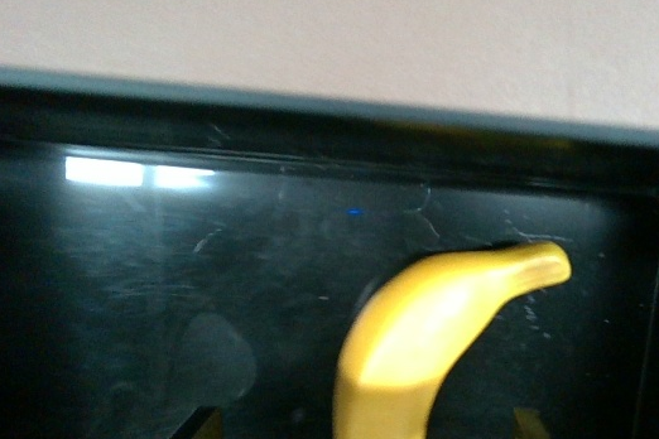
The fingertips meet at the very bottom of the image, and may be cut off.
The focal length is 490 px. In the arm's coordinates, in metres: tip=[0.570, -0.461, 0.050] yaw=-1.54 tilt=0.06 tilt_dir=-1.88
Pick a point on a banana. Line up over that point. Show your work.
Banana: pixel (407, 374)
Going straight down, the gripper lands at: (367, 424)
Offset right in the image ≈ 0.015 m
Offset up in the image ≈ 0.018 m
Image right, in the arm's axes = (cos(yaw), sin(yaw)) = (cos(-1.54), sin(-1.54)) = (0.031, -1.000)
Image up, in the arm's axes = (-sin(yaw), cos(yaw)) = (1.000, 0.031)
Move = offset right * image right + offset up * image up = 0.015 * (0.031, -1.000) + 0.018 * (1.000, 0.031) = (0.018, -0.014) m
Goal = tip + move = (0.570, -0.461) + (0.018, -0.014) = (0.588, -0.475) m
Length of the move = sqrt(0.018^2 + (-0.014)^2) = 0.023 m
Already lined up (within 0.02 m)? 0.023 >= 0.02, so no
